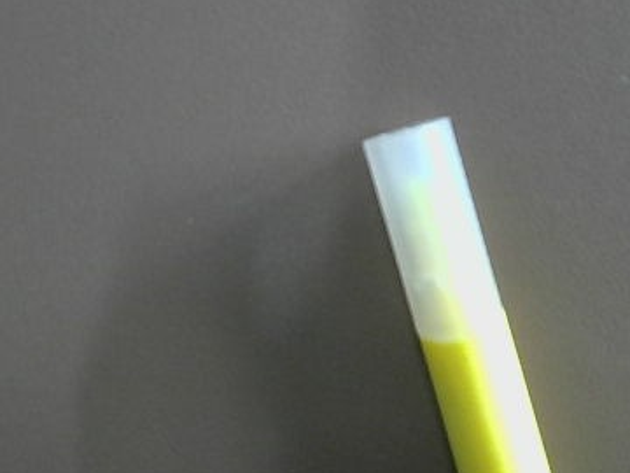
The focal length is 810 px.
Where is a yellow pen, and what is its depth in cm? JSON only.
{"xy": [417, 172], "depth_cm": 13.4}
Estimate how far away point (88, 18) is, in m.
0.14
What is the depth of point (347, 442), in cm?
14.8
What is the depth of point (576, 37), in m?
0.14
